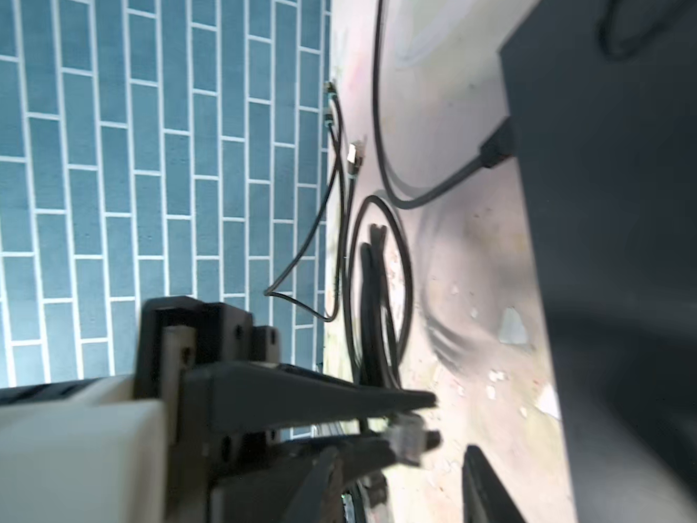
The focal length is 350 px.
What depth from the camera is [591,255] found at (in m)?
0.094

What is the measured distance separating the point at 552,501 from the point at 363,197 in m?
0.316

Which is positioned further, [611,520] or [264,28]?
[264,28]

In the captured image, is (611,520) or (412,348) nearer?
(611,520)

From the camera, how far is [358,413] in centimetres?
11.7

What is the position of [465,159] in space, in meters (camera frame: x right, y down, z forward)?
(0.069, -0.055, 0.198)

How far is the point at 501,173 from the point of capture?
167 millimetres

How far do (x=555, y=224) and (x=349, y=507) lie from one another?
0.414 meters

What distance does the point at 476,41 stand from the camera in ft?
0.618

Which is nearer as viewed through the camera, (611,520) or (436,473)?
(611,520)

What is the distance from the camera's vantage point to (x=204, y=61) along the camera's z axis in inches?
23.52

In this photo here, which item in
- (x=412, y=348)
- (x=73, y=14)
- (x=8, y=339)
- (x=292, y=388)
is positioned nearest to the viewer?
(x=292, y=388)

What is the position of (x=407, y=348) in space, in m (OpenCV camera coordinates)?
(0.050, 0.065, 0.281)

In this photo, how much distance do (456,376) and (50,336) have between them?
64.9cm

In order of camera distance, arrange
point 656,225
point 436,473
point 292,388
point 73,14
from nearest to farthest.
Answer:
1. point 656,225
2. point 292,388
3. point 436,473
4. point 73,14

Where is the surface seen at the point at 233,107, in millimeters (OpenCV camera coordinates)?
(-184, -236, 617)

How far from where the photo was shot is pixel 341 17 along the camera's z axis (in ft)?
1.654

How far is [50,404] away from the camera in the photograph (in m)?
0.099

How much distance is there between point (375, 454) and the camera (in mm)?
114

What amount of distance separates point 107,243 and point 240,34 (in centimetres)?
37.3

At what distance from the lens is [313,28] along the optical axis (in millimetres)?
626

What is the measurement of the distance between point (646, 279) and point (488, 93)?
0.431 ft

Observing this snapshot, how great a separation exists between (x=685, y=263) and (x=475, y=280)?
120 mm
